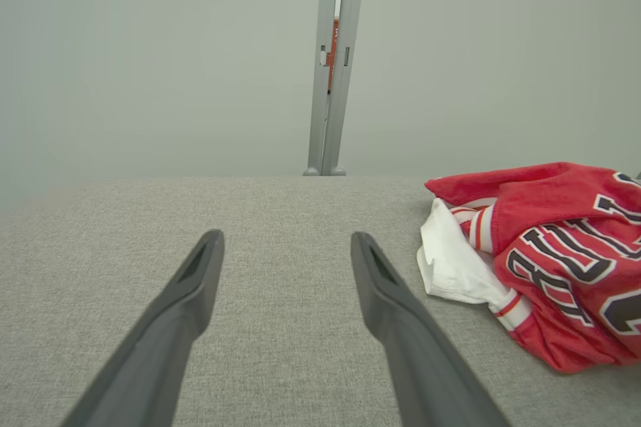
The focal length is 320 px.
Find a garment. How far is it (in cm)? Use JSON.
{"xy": [586, 237], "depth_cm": 20.0}
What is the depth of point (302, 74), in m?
0.660
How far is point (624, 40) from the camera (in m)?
0.670
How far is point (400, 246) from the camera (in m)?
0.295
